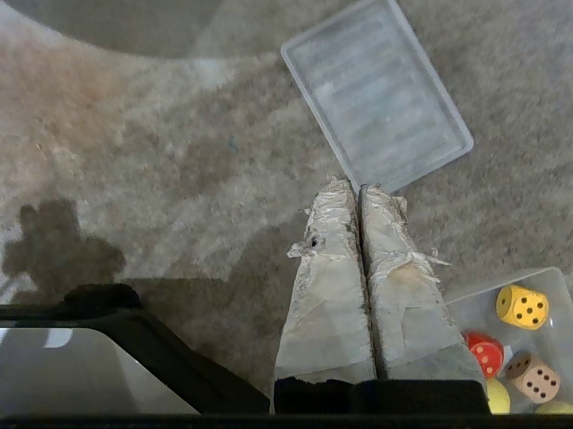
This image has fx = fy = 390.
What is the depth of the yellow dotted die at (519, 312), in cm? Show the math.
Physical size ≈ 5.2 cm
Opposite edges: (515, 326), (528, 289)
Apparent size = √((528 - 515)² + (326 - 289)²) = 39 px
Depth = focal length · physical size / apparent size = 390 · 5.2 / 39 = 52.0 cm
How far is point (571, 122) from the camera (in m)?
0.565
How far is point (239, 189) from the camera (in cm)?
59.0
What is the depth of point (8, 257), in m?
0.610
